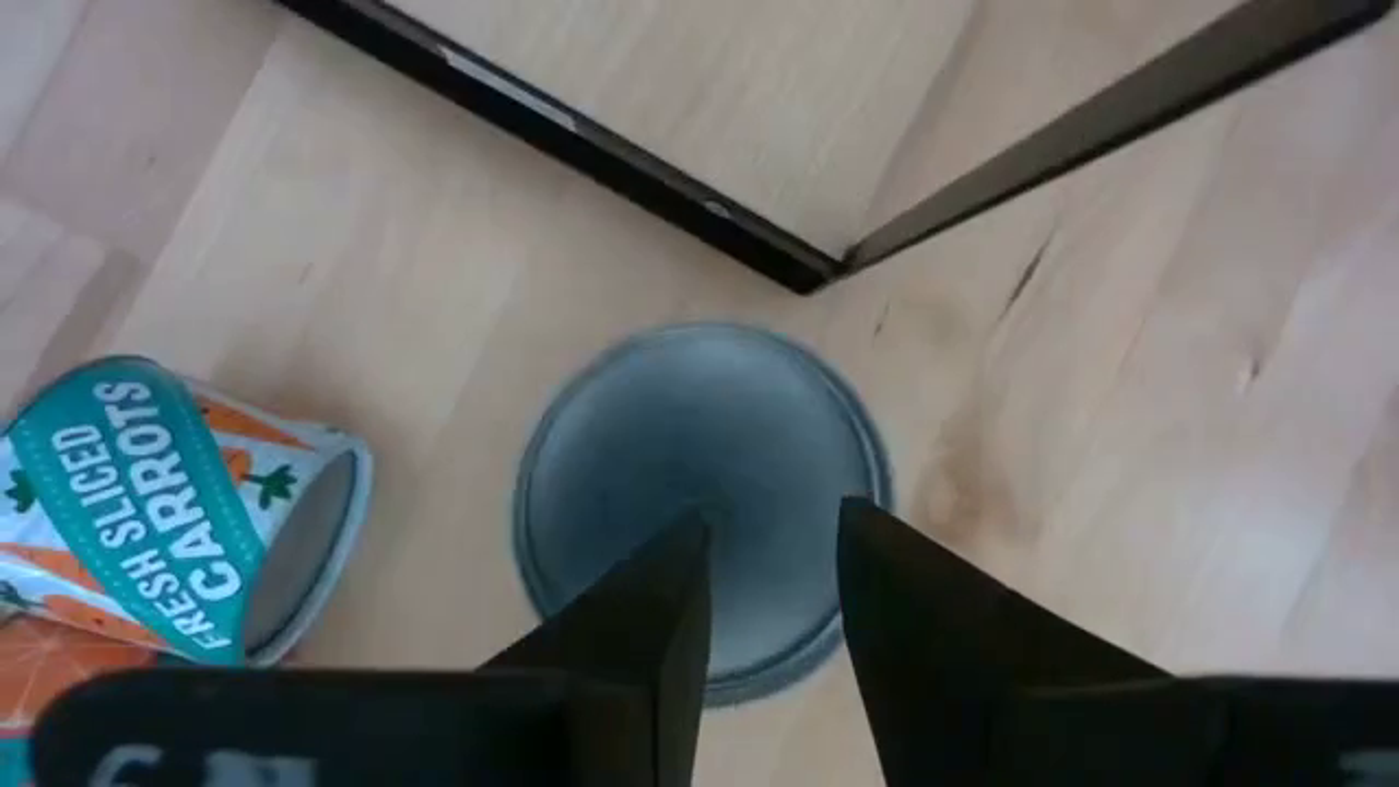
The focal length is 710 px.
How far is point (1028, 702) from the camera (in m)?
0.054
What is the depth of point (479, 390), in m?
0.224
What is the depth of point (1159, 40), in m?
0.255
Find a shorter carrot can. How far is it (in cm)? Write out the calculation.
Pixel: (186, 499)
Endpoints: (134, 643), (208, 387)
Apparent size = √((208 − 134)² + (643 − 387)²) = 266 px
Physical size ≈ 5.9 cm
Depth = focal length × physical size / apparent size = 710 × 5.9 / 266 = 15.7 cm
